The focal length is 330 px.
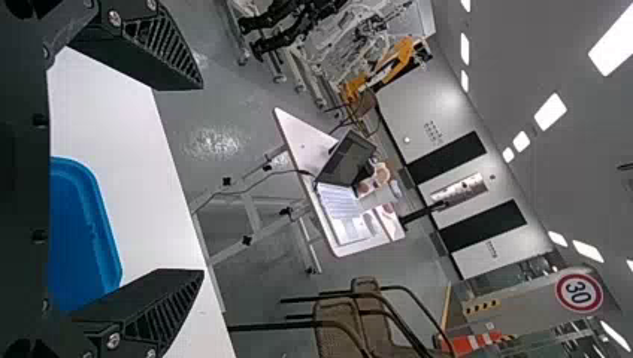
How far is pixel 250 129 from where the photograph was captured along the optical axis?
8.265 feet

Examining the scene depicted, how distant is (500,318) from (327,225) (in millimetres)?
7171

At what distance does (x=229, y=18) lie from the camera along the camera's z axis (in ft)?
10.047

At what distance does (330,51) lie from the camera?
5.148 m

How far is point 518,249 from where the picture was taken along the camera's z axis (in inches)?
323.02

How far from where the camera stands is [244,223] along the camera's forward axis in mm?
1884

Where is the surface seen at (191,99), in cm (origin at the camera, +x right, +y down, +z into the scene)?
(-82.6, -50.0, 205.8)

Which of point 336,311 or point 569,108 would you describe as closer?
point 336,311

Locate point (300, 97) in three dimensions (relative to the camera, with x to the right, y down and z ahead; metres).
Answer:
(-0.255, -0.981, 3.981)

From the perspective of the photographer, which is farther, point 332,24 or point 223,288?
point 332,24

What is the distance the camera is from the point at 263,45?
325.2cm

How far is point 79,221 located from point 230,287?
1373 millimetres

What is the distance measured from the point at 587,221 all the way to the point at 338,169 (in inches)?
231.63

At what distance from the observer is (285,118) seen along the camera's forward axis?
49.41 inches

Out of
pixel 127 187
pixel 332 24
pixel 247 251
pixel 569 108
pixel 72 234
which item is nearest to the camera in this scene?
pixel 72 234

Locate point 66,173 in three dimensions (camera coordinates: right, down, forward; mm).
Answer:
(-237, -3, 298)

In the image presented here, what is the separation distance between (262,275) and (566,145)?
15.662 ft

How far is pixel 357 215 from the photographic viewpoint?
4.605ft

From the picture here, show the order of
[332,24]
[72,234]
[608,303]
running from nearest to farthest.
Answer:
[72,234] < [332,24] < [608,303]

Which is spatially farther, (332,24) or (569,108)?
(332,24)

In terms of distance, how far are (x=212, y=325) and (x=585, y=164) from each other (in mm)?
5309

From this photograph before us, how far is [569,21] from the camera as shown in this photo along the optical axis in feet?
10.200

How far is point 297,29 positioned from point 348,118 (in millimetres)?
2330
